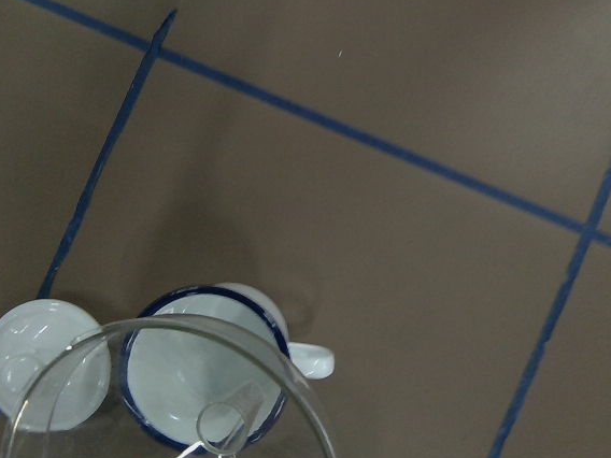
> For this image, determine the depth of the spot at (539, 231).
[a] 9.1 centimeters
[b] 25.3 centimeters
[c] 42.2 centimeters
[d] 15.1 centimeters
[c]
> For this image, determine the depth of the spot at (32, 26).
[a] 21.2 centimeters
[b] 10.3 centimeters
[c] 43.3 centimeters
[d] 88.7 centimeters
[c]
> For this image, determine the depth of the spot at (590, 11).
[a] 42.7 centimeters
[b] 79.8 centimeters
[a]
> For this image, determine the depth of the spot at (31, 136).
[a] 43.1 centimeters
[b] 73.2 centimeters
[a]
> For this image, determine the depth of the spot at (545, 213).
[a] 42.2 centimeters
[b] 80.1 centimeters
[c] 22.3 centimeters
[a]
